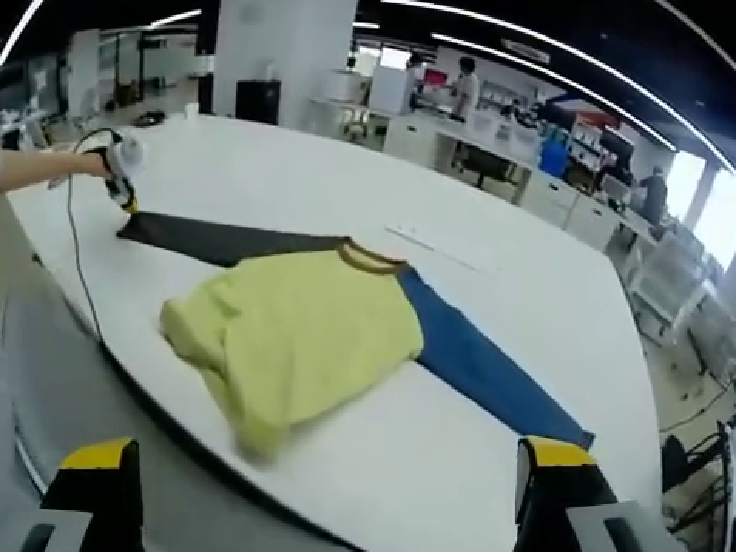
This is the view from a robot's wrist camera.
the large white table seen at (x=471, y=463) → the spot at (x=239, y=355) length = 11.9 inches
the blue sleeve seen at (x=482, y=375) depth = 17.3 inches
the dark sleeve seen at (x=204, y=241) distance from viewpoint = 22.1 inches
the spot at (x=383, y=315) observed depth = 19.3 inches
camera proximity the spot at (x=563, y=185) vs the large white table seen at (x=471, y=463) = the large white table seen at (x=471, y=463)
the spot at (x=239, y=355) depth value = 13.7 inches
